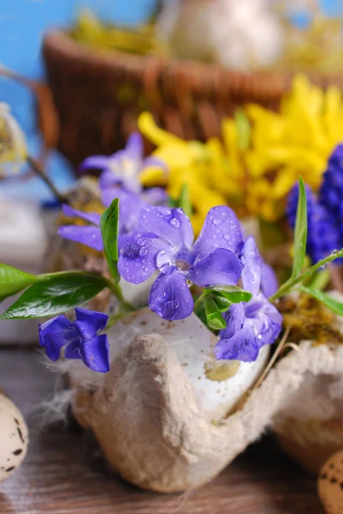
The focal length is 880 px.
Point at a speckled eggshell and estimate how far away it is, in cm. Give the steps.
Position in the image: (196, 359)
Opposite edges: (127, 318), (245, 391)
Size in pixels = sqrt((245 - 127)^2 + (391 - 318)^2) = 139 px
True size: about 4.4 cm
Depth = focal length * true size / size in pixels = 880 * 4.4 / 139 = 27.9 cm
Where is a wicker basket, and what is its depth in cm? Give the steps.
Position in the image: (138, 89)
Opposite edges: (54, 94), (280, 96)
Size in pixels = sqrt((280 - 54)^2 + (96 - 94)^2) = 226 px
True size: about 12.6 cm
Depth = focal length * true size / size in pixels = 880 * 12.6 / 226 = 49.1 cm
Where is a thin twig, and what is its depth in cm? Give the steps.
Position in the image: (273, 359)
Opposite edges: (251, 391), (290, 327)
Size in pixels = sqrt((290 - 251)^2 + (391 - 327)^2) = 75 px
True size: about 2.5 cm
Depth = focal length * true size / size in pixels = 880 * 2.5 / 75 = 29.3 cm
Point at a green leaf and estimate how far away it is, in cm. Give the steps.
Position in the image: (300, 231)
Opposite edges: (297, 276), (300, 176)
Size in pixels = sqrt((300 - 297)^2 + (276 - 176)^2) = 100 px
True size: about 3.1 cm
Depth = focal length * true size / size in pixels = 880 * 3.1 / 100 = 27.3 cm
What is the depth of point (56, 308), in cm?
26.3
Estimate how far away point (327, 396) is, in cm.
30.9
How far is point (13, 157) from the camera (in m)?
0.34
